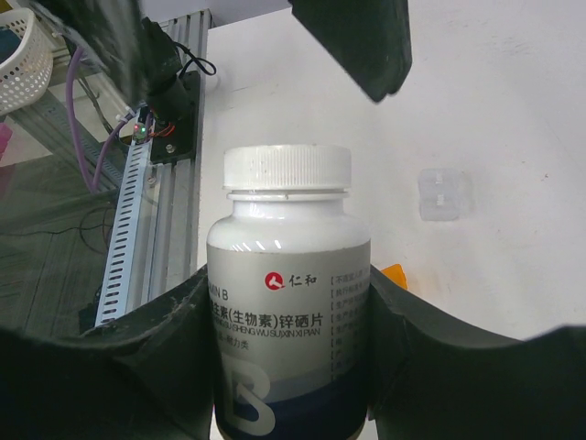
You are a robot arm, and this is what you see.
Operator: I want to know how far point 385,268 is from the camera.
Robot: Approximately 14.8 in.
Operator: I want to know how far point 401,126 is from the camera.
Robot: Approximately 18.5 in.
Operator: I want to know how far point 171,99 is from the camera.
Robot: Approximately 20.7 in.
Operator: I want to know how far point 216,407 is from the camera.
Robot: Approximately 4.3 in.
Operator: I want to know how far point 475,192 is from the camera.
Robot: Approximately 15.7 in.
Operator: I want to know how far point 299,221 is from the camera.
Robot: Approximately 3.6 in.
